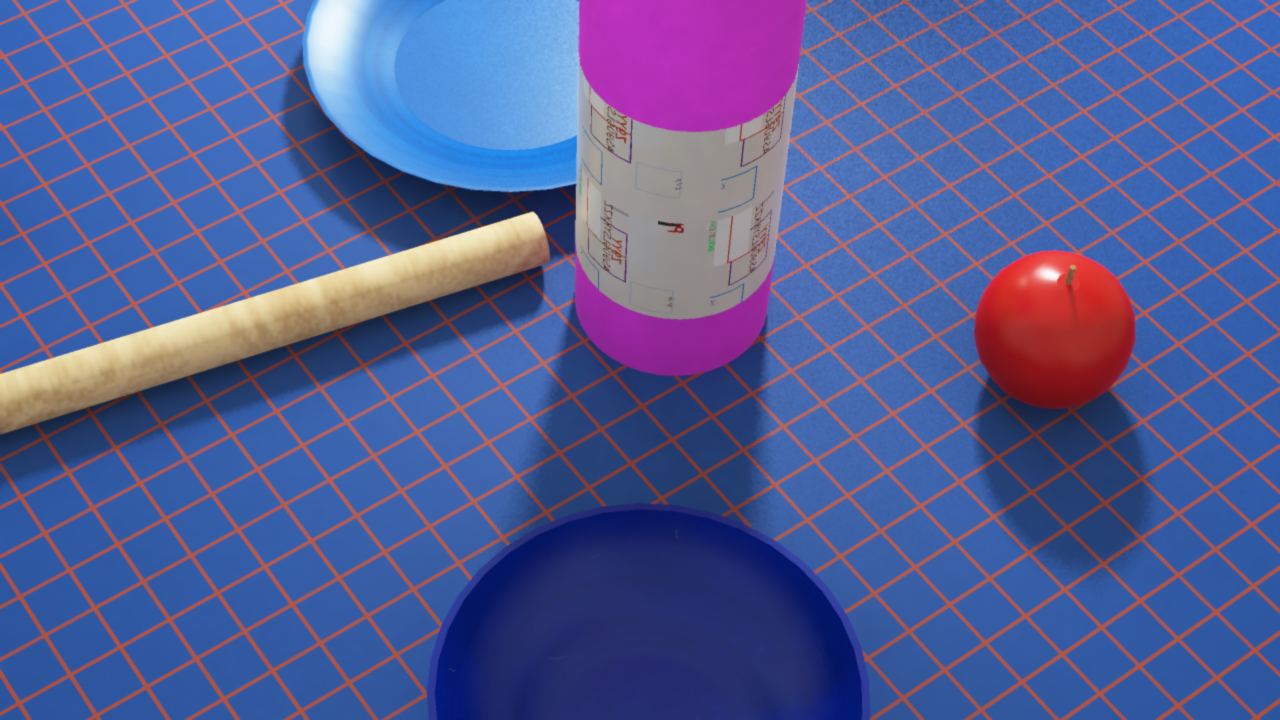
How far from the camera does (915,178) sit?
103.2cm

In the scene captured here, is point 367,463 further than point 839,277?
No

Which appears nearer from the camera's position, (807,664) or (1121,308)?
(807,664)

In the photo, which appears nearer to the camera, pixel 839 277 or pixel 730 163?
pixel 730 163

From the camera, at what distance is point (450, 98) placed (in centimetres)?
104.9

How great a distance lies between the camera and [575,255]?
95.4 centimetres

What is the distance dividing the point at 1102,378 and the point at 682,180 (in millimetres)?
205

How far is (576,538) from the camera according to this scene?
860 millimetres

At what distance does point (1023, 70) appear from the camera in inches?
42.51

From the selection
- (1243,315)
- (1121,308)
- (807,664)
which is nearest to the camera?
(807,664)

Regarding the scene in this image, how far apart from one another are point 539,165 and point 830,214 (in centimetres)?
13.9

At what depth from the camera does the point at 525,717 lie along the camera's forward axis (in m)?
0.841

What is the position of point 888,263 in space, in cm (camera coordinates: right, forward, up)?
(11.5, 99.8, 4.5)

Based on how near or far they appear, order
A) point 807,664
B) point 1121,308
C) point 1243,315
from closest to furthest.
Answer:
point 807,664 < point 1121,308 < point 1243,315

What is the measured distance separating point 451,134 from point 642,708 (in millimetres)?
322

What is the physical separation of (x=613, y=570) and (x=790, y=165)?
0.258m

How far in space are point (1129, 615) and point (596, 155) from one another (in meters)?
0.289

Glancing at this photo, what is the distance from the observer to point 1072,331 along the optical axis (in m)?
0.902

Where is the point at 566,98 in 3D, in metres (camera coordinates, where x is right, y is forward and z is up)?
(-0.036, 1.051, 0.128)

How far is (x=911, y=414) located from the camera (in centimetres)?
94.5

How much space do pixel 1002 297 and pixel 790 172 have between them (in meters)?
0.154

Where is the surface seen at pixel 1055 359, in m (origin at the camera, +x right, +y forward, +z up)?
(0.175, 0.905, 0.000)

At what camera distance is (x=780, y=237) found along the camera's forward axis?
39.61 inches
